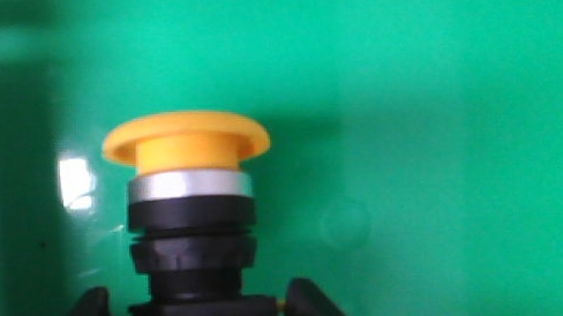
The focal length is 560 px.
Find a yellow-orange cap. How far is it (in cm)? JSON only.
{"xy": [166, 141], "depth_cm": 11.5}
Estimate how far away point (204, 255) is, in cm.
10.9
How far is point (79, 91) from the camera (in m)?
0.17
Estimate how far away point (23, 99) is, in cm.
17.0
